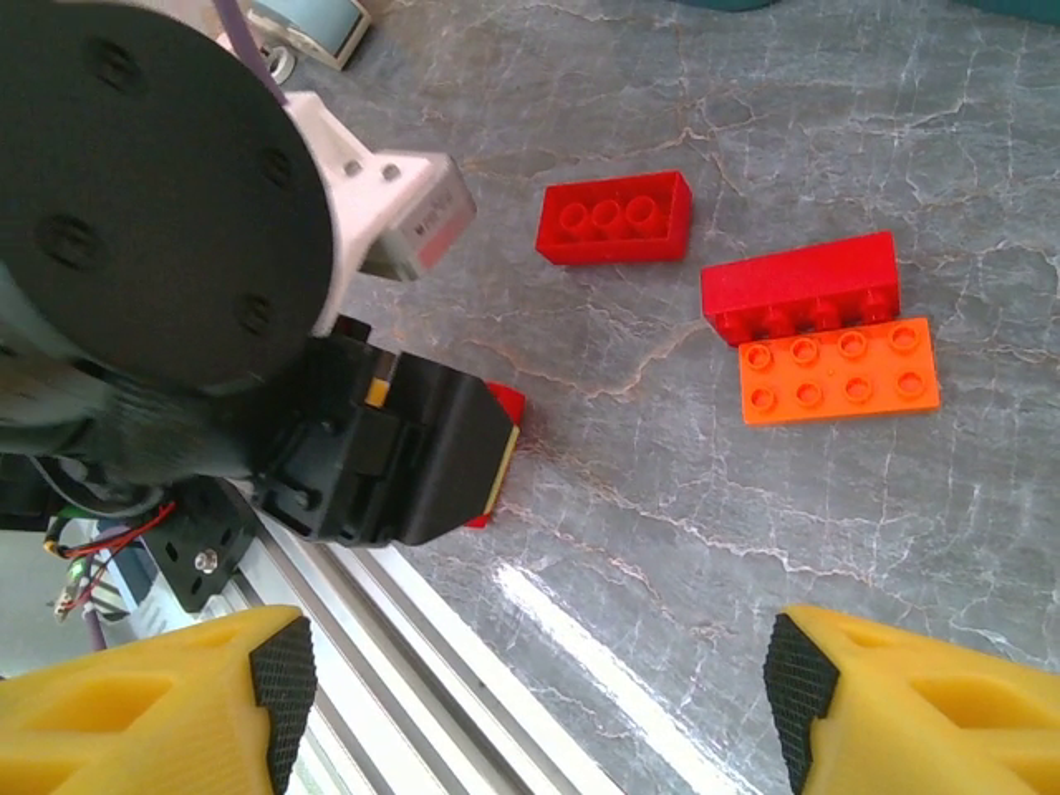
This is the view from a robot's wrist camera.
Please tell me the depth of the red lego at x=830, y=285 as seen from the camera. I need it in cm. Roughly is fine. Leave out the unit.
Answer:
21
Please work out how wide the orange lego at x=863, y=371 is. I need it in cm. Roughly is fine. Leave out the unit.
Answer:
3
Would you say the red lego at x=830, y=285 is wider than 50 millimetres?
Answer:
No.
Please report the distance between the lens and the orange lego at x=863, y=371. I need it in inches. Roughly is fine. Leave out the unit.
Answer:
9
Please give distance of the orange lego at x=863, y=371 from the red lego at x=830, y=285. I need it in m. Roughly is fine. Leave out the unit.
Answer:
0.03
